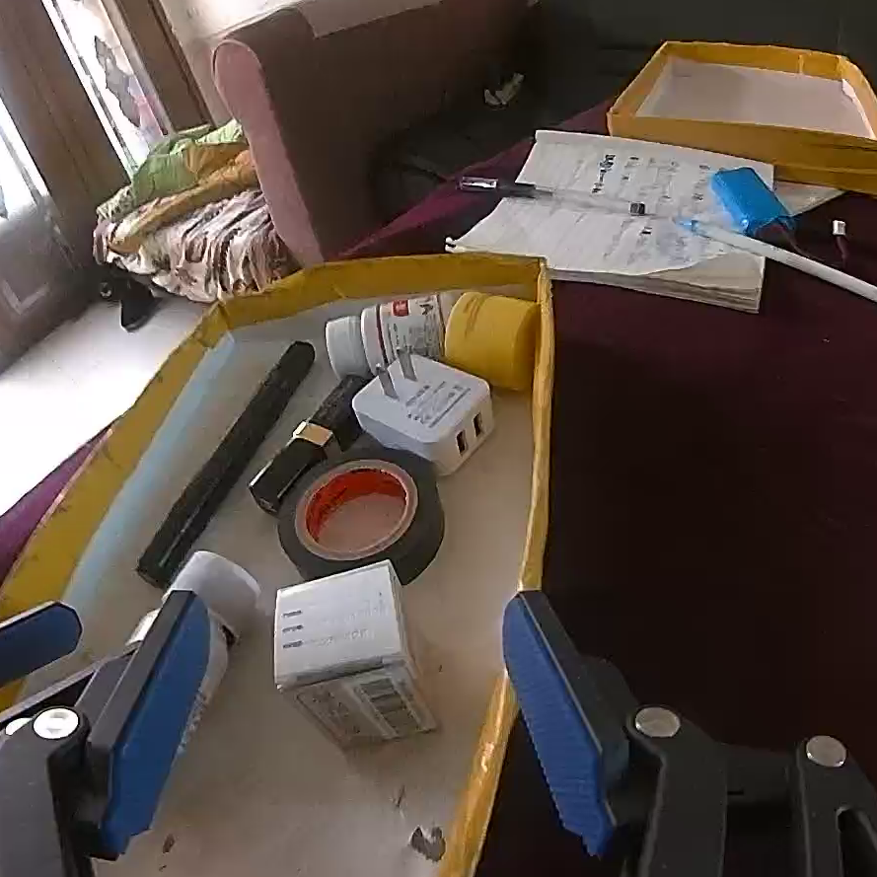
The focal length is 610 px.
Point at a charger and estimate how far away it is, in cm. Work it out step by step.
Pixel: (428, 408)
Edges: (372, 380), (484, 438)
Size in the image = √((484 − 372)² + (438 − 380)²) = 126 px
Real size ≈ 5.3 cm
Depth = focal length × real size ÷ size in the image = 610 × 5.3 ÷ 126 = 25.7 cm
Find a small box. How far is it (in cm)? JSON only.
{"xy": [340, 640], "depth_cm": 14.8}
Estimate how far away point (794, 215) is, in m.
0.292
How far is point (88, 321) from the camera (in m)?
2.634
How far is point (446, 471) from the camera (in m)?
0.233
